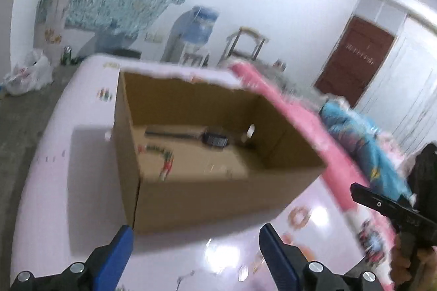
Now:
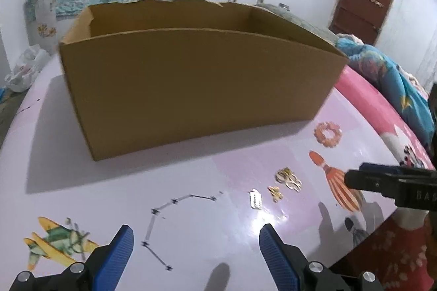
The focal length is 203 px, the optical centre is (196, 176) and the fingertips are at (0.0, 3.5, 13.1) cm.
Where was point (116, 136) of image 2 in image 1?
[156, 224]
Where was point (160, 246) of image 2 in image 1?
out of view
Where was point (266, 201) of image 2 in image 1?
[250, 274]
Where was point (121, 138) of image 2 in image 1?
[159, 225]
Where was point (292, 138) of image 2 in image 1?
[272, 223]
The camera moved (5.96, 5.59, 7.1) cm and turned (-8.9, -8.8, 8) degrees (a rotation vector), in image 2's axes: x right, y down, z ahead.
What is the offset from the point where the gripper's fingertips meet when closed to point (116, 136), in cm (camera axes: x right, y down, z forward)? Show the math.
Same point in image 1: (156, 224)
Lens distortion: small
With the camera's turn undone = (156, 224) rotated by (8.9, 8.8, -8) degrees = (193, 194)
Parallax in x = 193 - 116 = 77 px
Pixels from centre = 193 - 196 = -3 px
Depth = (focal length * move right - pixels from centre * move ahead) / parallax = (203 * 5.96 - (-3) * 7.1) / 77 = (1209.88 - (-21.3)) / 77 = 1231.18 / 77 = 16.0 cm
Right of the camera: about -6.8 cm
Down from the camera: about -3.4 cm
From the fingertips = (right, down, depth) - fingertips = (-6.8, -3.4, 16.0) - (0.0, 3.5, 13.1) = (-6.8, -6.9, 2.9) cm
Would closing now pinch that exact spot? no
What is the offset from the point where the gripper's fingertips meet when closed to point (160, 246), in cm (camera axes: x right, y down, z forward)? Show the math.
Same point in image 1: out of view, so can't triangulate
Estimated depth: about 13.7 cm
Right of the camera: about -2.6 cm
Down from the camera: about 5.0 cm
From the fingertips = (right, down, depth) - fingertips = (-2.6, 5.0, 13.7) - (0.0, 3.5, 13.1) = (-2.6, 1.5, 0.6) cm
Would closing now pinch that exact spot? maybe
